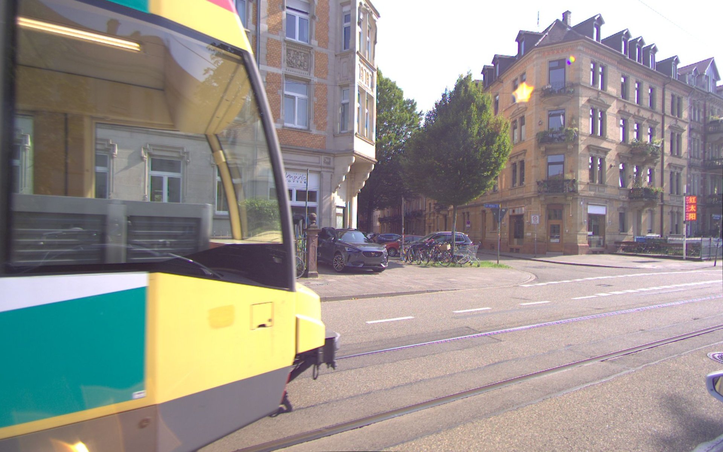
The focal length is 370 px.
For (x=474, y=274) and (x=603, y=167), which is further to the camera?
(x=603, y=167)

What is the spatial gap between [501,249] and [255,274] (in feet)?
110

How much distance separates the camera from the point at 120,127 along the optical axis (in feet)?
5.82

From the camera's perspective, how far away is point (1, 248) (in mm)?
1506

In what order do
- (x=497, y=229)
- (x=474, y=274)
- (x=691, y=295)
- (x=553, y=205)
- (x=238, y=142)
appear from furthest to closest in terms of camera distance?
1. (x=497, y=229)
2. (x=553, y=205)
3. (x=474, y=274)
4. (x=691, y=295)
5. (x=238, y=142)

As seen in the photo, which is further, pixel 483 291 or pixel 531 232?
pixel 531 232

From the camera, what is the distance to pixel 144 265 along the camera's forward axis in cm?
182

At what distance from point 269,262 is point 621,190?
37268 millimetres

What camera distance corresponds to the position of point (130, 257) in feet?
5.85

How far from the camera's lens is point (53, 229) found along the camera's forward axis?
1649mm

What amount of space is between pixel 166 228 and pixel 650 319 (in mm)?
8253

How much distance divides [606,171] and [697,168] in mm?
17385

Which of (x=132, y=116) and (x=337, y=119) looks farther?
(x=337, y=119)

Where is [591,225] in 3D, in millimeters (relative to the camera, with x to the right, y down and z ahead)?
(19459, -241, 31758)

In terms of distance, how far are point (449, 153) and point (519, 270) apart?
605cm

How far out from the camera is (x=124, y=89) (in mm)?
1764

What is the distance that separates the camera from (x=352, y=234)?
273cm

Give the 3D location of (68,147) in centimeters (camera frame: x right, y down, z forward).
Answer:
(-133, -35, 167)

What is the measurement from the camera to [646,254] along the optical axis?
27175mm

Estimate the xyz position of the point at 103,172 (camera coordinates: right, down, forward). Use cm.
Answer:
(-122, -25, 174)

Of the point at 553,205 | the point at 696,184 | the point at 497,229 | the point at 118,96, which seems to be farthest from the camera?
the point at 696,184

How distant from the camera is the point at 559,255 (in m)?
26.9

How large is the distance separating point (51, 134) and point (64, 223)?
36 cm
